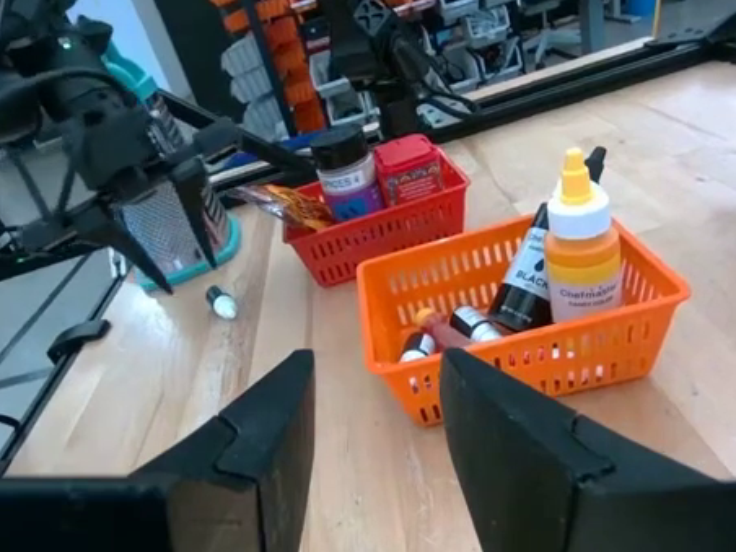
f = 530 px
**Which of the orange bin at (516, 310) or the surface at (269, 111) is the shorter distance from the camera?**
The orange bin at (516, 310).

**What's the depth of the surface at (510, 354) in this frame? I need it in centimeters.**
25.6 cm.

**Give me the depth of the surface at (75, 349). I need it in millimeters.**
484 mm.

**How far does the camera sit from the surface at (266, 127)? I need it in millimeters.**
3002 mm.

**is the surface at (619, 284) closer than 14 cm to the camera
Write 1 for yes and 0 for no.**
0

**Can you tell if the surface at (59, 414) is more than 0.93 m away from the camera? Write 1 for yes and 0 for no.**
0

